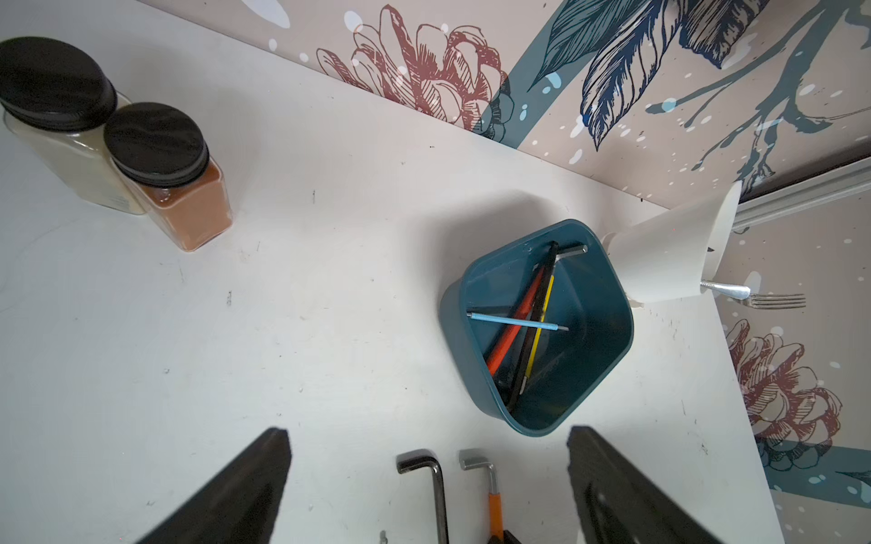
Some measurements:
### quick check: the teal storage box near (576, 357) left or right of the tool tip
right

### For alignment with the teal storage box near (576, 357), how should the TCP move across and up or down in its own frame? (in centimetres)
18.5 centimeters right / 18.4 centimeters down

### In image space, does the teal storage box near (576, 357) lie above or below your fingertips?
above

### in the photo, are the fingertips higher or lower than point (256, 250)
lower

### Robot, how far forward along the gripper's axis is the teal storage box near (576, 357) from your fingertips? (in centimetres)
23.4 centimeters

